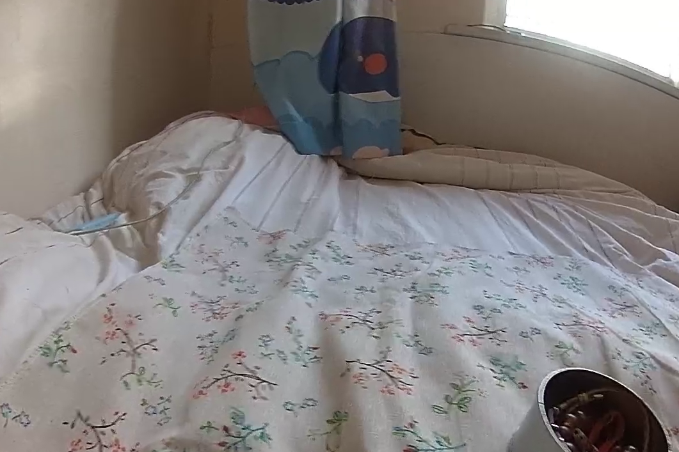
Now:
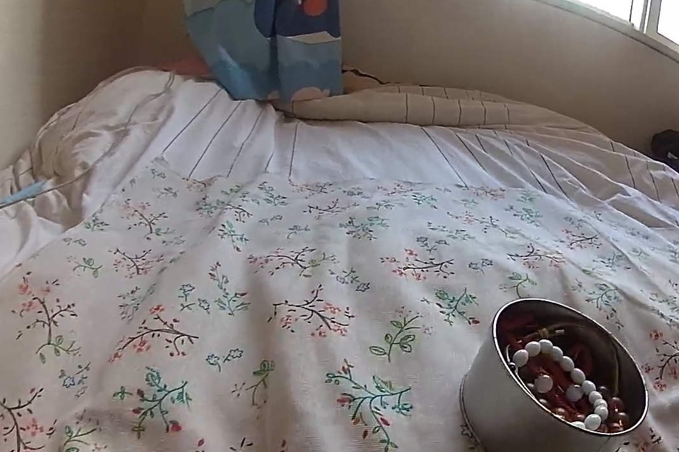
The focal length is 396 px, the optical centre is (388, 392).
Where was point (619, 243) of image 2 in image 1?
[657, 311]
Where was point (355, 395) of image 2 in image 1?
[418, 447]
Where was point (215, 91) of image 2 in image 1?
[282, 144]
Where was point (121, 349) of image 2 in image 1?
[206, 388]
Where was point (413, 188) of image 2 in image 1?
[469, 255]
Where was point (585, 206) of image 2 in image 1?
[627, 273]
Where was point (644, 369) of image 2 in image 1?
[673, 432]
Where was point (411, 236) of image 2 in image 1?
[468, 304]
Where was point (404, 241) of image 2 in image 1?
[462, 308]
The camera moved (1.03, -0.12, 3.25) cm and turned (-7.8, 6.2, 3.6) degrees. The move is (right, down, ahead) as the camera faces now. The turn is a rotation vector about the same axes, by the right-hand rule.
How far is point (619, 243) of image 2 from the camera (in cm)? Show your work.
Match in image 1: (657, 311)
Lens distortion: too large to triangulate
Depth: about 38.1 cm
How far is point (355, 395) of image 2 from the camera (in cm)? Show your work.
Match in image 1: (418, 447)
Lens distortion: small
Corrected for the turn = (418, 447) rotated by (7.8, -6.2, -3.6) degrees = (377, 392)
Parallax in x = 377 - 355 = 22 px
Pixels from centre = 377 - 388 = -11 px
Depth = (focal length * move right - pixels from centre * move ahead) / parallax = (396 * 1.03 - (-11) * 3.25) / 22 = (407.88 - (-35.75)) / 22 = 443.63 / 22 = 20.2 cm
